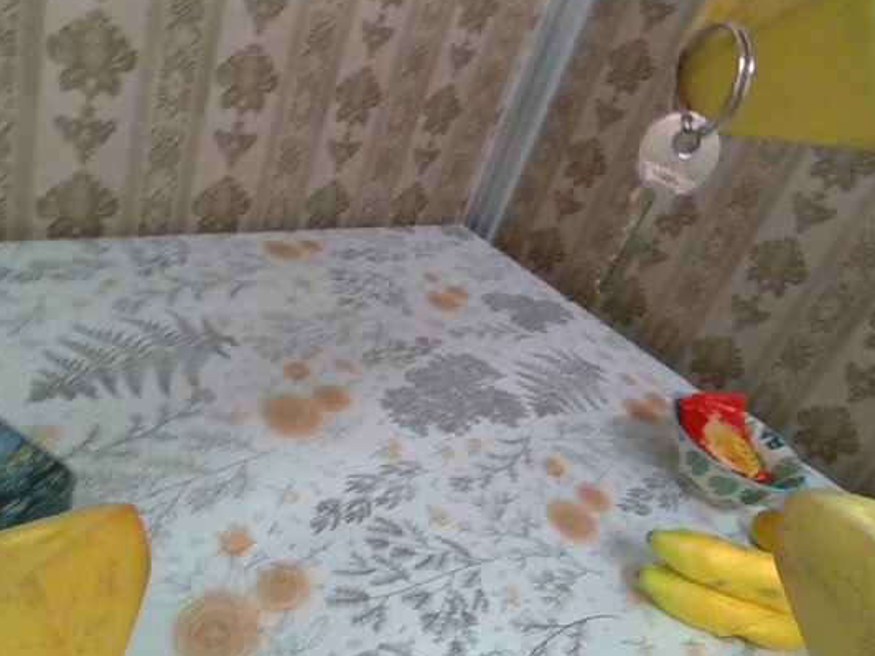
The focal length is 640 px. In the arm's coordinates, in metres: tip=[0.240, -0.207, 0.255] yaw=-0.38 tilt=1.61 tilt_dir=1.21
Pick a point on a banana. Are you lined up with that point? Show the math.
Banana: at (725, 615)
Spot straight below the gripper: below the image
Error right in the image ≈ 0.257 m
Error up in the image ≈ 0.223 m
Image right, in the arm's axes = (cos(yaw), sin(yaw)) = (cos(-0.38), sin(-0.38)) = (0.929, -0.371)
Image up, in the arm's axes = (-sin(yaw), cos(yaw)) = (0.371, 0.929)
Move = error right · image right + error up · image up = 0.257 · (0.929, -0.371) + 0.223 · (0.371, 0.929) = (0.321, 0.112) m
Target = tip + move = (0.240, -0.207) + (0.321, 0.112) = (0.561, -0.095) m
Length of the move = √(0.321² + 0.112²) = 0.340 m
Lined up (within 0.02 m)? 0.340 ≥ 0.02, so no
